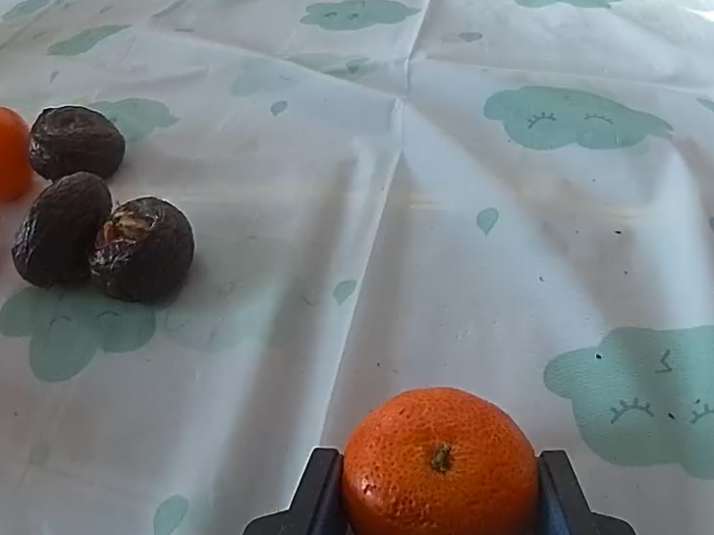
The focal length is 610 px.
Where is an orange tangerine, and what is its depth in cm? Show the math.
Location: (438, 480)
Edges: (344, 473), (537, 494)
Size in pixels = √((537 - 344)² + (494 - 473)²) = 194 px
Physical size ≈ 3.5 cm
Depth = focal length × physical size / size in pixels = 610 × 3.5 / 194 = 11.0 cm
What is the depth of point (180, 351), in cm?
15.5
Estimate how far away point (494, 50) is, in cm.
25.8
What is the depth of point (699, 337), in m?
0.150
